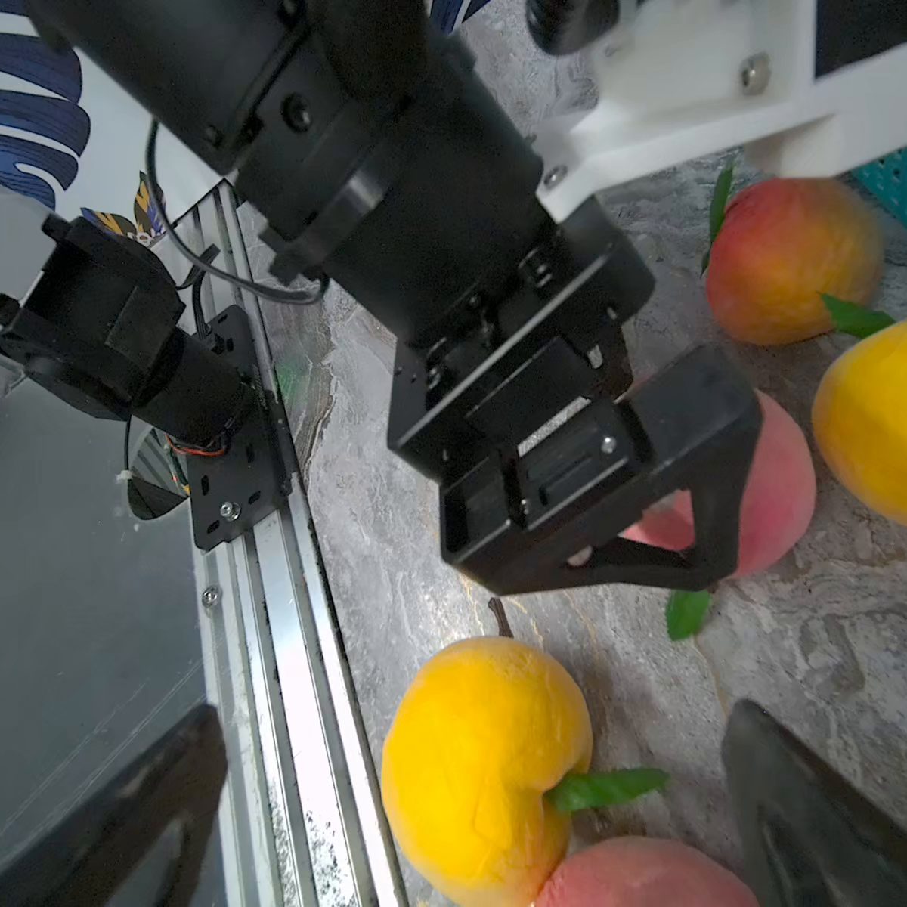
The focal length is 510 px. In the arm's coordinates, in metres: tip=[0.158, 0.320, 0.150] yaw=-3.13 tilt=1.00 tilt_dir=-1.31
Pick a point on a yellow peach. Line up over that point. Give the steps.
Yellow peach: at (482, 754)
Where the gripper would land: (584, 735)
Error right in the picture ~ -0.028 m
Error up in the picture ~ -0.005 m
Picture right, in the arm's axes = (cos(yaw), sin(yaw)) = (cos(-3.13), sin(-3.13)) = (-1.000, -0.012)
Picture up, in the arm's axes = (-sin(yaw), cos(yaw)) = (0.012, -1.000)
Move = error right * picture right + error up * picture up = -0.028 * (-1.000, -0.012) + (-0.005) * (0.012, -1.000) = (0.028, 0.005) m
Goal = tip + move = (0.158, 0.320) + (0.028, 0.005) = (0.186, 0.325) m
Distance to move = sqrt(0.028**2 + 0.005**2) = 0.028 m
Lined up already (within 0.02 m)? 0.028 >= 0.02, so no
